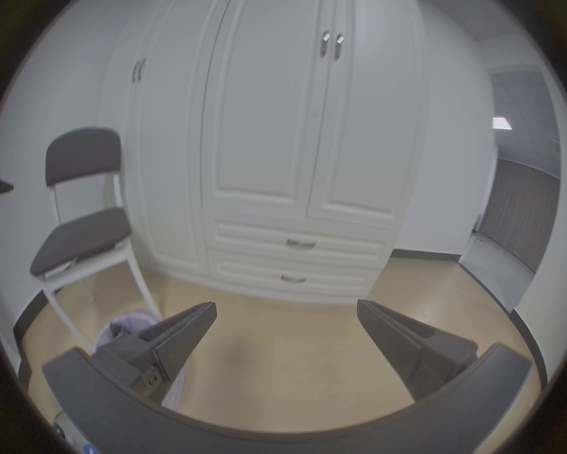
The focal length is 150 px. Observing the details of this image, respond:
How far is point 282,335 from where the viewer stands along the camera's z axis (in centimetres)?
55.6

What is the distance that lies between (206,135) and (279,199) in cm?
33.9

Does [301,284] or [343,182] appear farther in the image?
[301,284]

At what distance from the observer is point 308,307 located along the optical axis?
706 mm

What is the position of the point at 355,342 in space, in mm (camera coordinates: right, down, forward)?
(314, 498, 530)

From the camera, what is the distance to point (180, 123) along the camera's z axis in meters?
0.422

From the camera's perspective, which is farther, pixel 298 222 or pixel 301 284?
pixel 301 284

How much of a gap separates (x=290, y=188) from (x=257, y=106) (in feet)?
0.939

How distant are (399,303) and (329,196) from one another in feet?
2.671

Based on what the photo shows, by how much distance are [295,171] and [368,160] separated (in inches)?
9.76

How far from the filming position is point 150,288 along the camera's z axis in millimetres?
631

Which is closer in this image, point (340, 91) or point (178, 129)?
point (340, 91)

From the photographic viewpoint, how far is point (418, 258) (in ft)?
3.973

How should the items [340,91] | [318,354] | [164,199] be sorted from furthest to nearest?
[164,199], [318,354], [340,91]

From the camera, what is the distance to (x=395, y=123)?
380 millimetres

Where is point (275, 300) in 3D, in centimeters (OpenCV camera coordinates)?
(-4.1, 36.7, 73.1)

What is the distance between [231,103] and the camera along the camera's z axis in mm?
396

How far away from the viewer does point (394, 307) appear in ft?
2.311

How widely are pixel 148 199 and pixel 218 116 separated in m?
0.484

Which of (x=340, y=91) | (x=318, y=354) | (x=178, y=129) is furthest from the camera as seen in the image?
(x=318, y=354)

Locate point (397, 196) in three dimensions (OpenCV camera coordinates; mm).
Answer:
(423, -116, 482)

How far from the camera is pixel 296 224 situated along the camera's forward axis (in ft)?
1.800

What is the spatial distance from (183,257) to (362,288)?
88.6 cm
